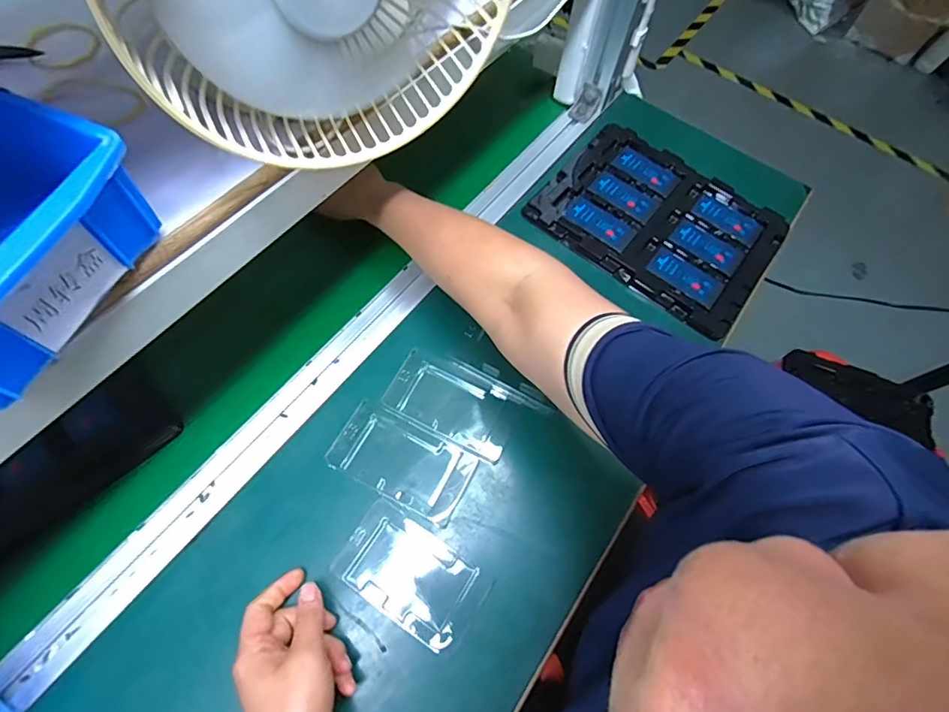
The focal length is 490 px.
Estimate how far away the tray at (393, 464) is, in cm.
45.8
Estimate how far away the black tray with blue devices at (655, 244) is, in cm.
62.0
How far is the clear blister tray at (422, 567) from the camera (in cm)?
41.7
